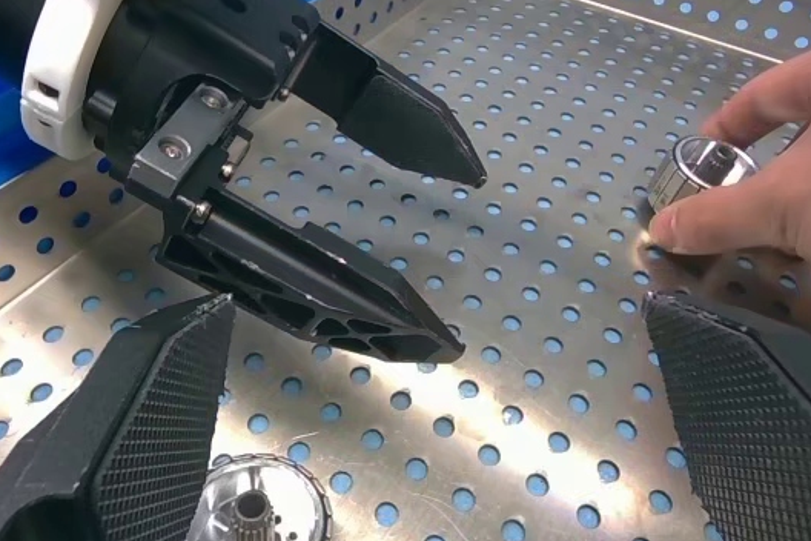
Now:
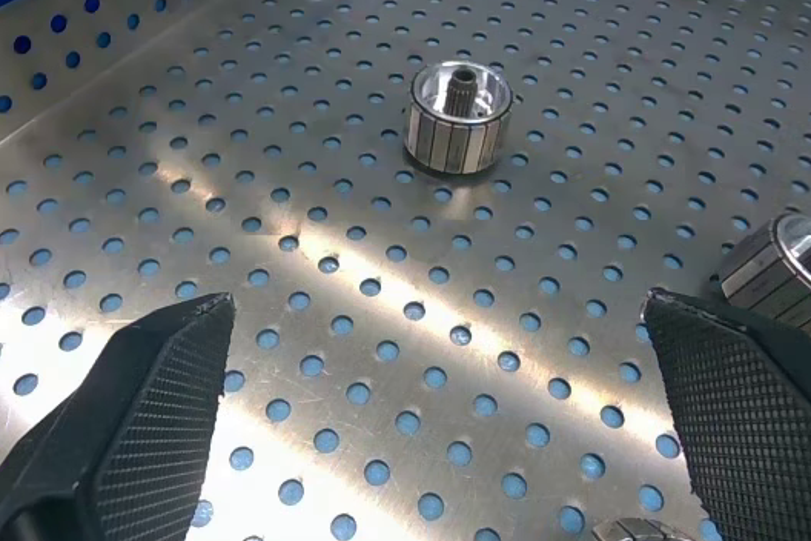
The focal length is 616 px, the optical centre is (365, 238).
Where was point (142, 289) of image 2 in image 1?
hidden
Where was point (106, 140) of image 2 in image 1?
[145, 280]
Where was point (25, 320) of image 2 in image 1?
hidden
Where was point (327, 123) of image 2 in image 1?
hidden
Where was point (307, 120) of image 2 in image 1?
hidden
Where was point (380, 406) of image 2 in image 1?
out of view
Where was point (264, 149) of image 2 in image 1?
hidden
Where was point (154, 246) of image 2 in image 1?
hidden
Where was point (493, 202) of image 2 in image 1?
[543, 359]
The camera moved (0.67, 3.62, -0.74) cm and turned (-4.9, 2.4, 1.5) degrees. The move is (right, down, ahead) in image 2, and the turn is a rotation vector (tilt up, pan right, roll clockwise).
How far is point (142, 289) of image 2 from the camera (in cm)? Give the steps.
Same point in image 1: hidden, so can't triangulate
Depth by eye ≈ 19.9 cm
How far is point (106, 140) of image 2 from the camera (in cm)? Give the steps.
Same point in image 1: (145, 280)
Lens distortion: small
Corrected for the turn = (145, 280) rotated by (4.9, -2.4, -1.5) degrees = (117, 234)
Parallax in y = 234 − 140 = 94 px
Pixels from centre = 234 − 238 = -4 px
Depth = (focal length × move down − pixels from centre × move ahead) / parallax = (616 × 3.62 − (-4) × (-0.74)) / 94 = (2229.92 − 2.96) / 94 = 2226.96 / 94 = 23.7 cm
